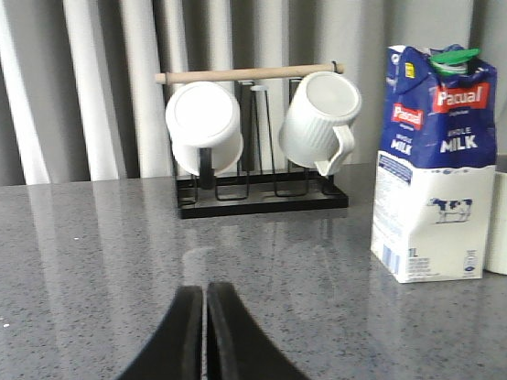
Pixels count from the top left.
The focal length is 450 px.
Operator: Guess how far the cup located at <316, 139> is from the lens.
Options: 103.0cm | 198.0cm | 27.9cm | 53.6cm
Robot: 53.6cm
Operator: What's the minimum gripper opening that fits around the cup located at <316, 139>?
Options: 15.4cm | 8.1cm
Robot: 8.1cm
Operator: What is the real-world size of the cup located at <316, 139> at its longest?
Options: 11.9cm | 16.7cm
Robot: 11.9cm
